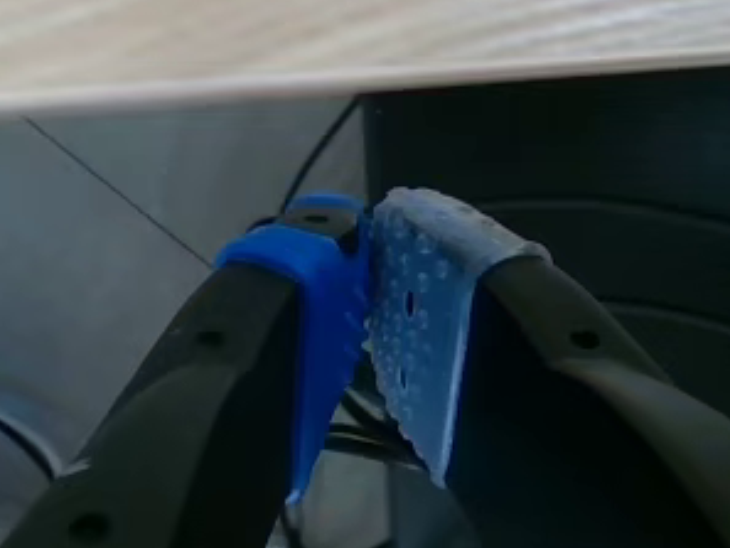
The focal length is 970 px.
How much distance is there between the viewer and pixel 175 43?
0.142 metres

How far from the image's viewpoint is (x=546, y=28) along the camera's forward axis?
148 mm

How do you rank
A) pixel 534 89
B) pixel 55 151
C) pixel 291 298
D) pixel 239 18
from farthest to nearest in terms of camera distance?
1. pixel 55 151
2. pixel 534 89
3. pixel 239 18
4. pixel 291 298

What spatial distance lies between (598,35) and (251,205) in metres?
0.720

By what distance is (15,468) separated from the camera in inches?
33.42

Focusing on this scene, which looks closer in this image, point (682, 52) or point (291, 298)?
point (291, 298)

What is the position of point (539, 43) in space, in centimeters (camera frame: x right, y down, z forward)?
(2.7, -3.5, 14.8)

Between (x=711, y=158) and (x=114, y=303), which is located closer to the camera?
(x=711, y=158)

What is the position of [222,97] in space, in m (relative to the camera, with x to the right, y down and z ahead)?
(-0.022, -0.027, 0.145)

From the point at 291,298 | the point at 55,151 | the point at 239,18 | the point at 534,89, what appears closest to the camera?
the point at 291,298

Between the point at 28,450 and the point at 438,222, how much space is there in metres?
0.811

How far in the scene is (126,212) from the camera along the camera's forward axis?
2.761ft

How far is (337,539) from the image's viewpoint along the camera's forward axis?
34.75 inches

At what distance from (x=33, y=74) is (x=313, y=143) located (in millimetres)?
721

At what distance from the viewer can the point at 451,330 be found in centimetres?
10.7

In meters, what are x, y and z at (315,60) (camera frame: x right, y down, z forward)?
(-0.008, -0.032, 0.145)

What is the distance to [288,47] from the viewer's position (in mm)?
144

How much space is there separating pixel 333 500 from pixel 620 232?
0.552m

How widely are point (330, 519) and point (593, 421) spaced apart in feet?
2.705

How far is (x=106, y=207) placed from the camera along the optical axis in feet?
2.754

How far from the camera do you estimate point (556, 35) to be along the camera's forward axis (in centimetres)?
14.8
